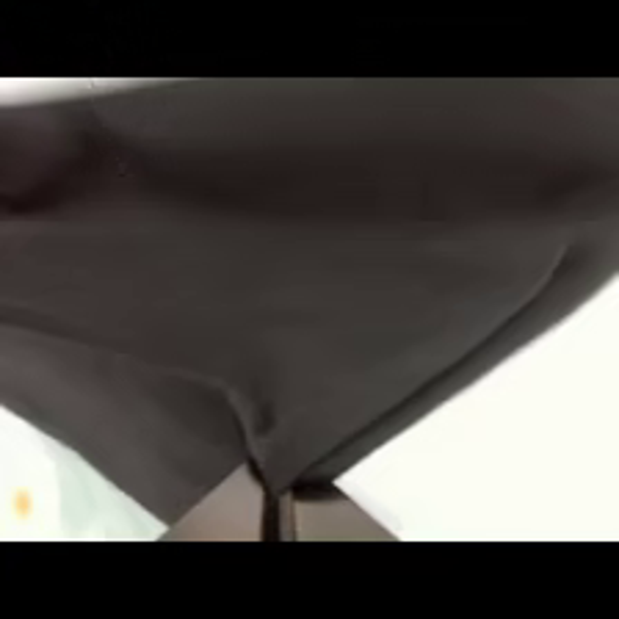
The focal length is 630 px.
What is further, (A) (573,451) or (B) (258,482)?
(A) (573,451)

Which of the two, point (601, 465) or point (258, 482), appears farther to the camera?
point (601, 465)

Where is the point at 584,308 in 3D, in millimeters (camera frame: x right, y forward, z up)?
(177, 355, 20)

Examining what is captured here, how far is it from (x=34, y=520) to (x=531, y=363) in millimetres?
512

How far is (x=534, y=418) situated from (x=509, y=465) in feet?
0.110

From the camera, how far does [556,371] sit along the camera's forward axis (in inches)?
14.50

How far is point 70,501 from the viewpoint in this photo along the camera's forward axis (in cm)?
62.3

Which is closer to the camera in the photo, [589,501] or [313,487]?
[313,487]

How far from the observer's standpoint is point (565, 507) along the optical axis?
1.222 ft

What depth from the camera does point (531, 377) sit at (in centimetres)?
37.7

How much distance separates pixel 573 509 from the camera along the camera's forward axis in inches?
14.57

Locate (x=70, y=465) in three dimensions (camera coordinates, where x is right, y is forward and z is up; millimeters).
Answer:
(-195, 622, -120)

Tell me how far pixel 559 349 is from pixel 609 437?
0.182 feet

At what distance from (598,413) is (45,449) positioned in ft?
1.659

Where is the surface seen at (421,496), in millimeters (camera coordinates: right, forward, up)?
(101, 420, -101)

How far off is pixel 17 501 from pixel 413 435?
44.8 centimetres

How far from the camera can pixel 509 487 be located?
38.9 centimetres

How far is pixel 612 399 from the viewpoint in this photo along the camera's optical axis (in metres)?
0.354

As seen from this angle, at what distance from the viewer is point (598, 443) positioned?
0.360 meters

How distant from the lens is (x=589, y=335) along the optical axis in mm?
356
